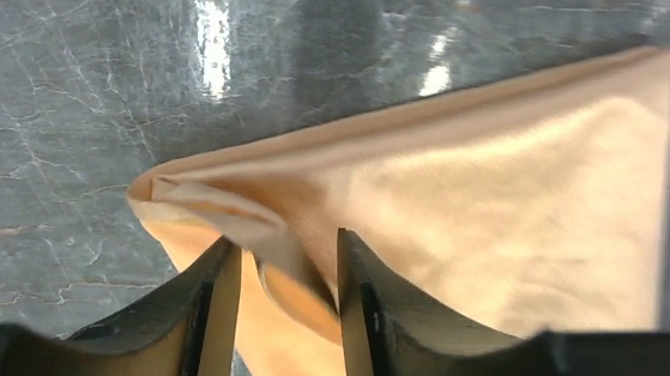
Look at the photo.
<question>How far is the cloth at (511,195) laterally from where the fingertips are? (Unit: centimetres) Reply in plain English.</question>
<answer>For the cloth at (511,195): 7.7 centimetres right.</answer>
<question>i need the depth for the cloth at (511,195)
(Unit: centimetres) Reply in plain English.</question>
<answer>About 16.1 centimetres from the camera.</answer>
